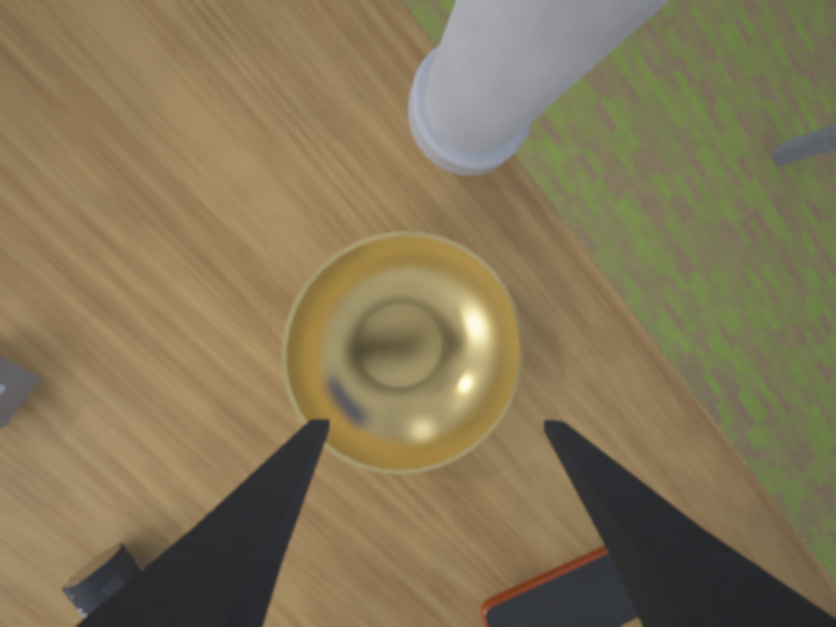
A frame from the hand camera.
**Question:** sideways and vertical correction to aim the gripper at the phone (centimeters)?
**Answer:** Right by 11.8cm, down by 22.9cm

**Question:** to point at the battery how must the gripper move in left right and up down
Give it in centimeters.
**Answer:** Left by 20.0cm, down by 13.1cm

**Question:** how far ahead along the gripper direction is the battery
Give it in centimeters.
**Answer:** 4.0cm

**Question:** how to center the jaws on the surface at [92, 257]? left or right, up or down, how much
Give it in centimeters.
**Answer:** Left by 21.9cm, up by 5.6cm

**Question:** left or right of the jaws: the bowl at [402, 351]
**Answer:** Left

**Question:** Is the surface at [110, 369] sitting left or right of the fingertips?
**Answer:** Left

